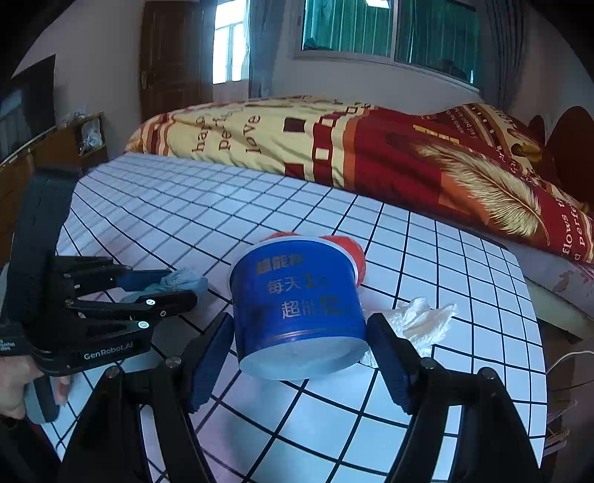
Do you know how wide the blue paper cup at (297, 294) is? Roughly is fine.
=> 7 centimeters
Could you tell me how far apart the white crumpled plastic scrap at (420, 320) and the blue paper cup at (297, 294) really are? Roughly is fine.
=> 9 centimeters
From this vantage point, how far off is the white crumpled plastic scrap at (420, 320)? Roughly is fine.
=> 14 centimeters
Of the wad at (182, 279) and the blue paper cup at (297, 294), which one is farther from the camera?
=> the wad
